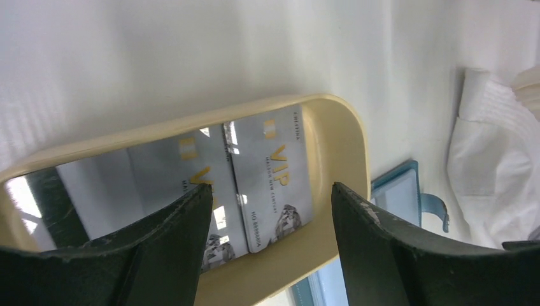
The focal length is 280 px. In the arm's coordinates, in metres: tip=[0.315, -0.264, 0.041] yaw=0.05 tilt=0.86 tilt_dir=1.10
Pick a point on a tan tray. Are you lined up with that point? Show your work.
Tan tray: pixel (248, 280)
Where the gripper would land if lowered straight down: (254, 180)
Gap right in the picture: about -0.012 m
Gap up in the picture: about -0.054 m
Picture right, in the arm's axes = (cos(yaw), sin(yaw)) = (cos(0.05), sin(0.05)) = (0.999, 0.050)
Picture up, in the arm's axes = (-sin(yaw), cos(yaw)) = (-0.050, 0.999)
Move = gap right * picture right + gap up * picture up = -0.012 * (0.999, 0.050) + (-0.054) * (-0.050, 0.999) = (-0.009, -0.055) m
Goal = tip + move = (0.315, -0.264) + (-0.009, -0.055) = (0.306, -0.319) m
Length of the move = sqrt((-0.009)^2 + (-0.055)^2) = 0.056 m
Lined up (within 0.02 m)? 0.056 >= 0.02, so no
